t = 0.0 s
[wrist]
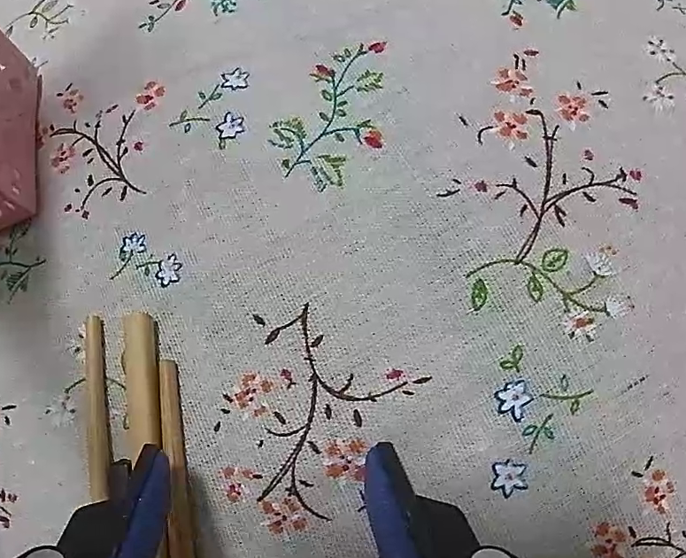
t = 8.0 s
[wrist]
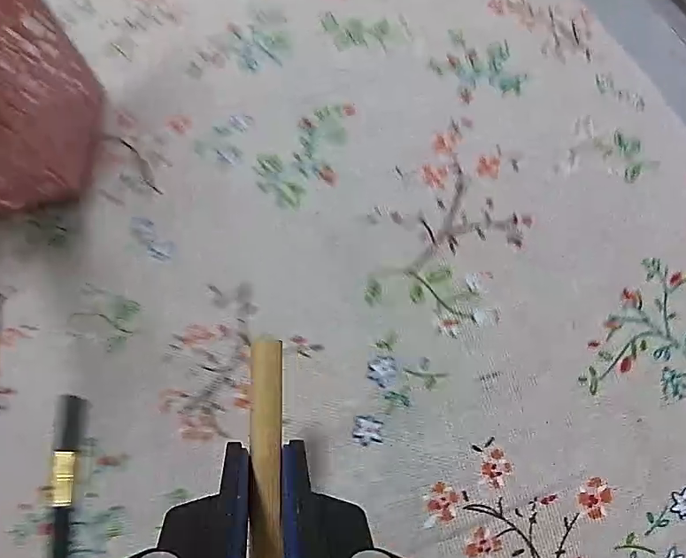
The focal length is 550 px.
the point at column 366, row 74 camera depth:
8.7 inches
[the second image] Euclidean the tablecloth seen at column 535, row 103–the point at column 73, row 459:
8.5 inches
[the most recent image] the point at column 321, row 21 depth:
9.5 inches
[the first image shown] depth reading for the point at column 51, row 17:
7.2 inches
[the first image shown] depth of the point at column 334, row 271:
5.4 inches
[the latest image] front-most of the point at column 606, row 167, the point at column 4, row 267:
the point at column 606, row 167
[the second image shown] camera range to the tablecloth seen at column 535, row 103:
7.8 inches
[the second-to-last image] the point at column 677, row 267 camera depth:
4.9 inches
